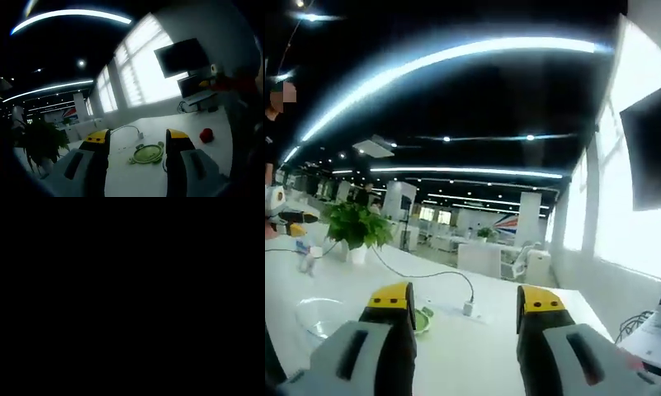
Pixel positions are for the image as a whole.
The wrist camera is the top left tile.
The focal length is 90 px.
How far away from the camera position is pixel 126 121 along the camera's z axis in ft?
8.63

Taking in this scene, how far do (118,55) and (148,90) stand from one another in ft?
4.73

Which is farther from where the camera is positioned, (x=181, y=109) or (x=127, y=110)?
(x=127, y=110)

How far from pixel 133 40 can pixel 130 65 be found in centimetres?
64.5

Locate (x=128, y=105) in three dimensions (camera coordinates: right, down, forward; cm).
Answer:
(-17.5, 32.2, 239.7)

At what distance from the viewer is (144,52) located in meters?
1.68

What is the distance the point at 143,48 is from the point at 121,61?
0.84m

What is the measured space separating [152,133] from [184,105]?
728 mm

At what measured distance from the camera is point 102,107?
162.76 inches

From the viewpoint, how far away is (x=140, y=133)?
59.1 cm

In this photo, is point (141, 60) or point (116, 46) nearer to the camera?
point (141, 60)

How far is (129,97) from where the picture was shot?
90.81 inches

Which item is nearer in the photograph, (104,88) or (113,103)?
(113,103)

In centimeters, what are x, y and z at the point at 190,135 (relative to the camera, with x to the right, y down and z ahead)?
(31.6, 23.6, 38.1)

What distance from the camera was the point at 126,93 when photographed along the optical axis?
2359 millimetres

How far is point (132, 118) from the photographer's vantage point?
234.7 centimetres

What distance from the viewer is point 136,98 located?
2097 millimetres
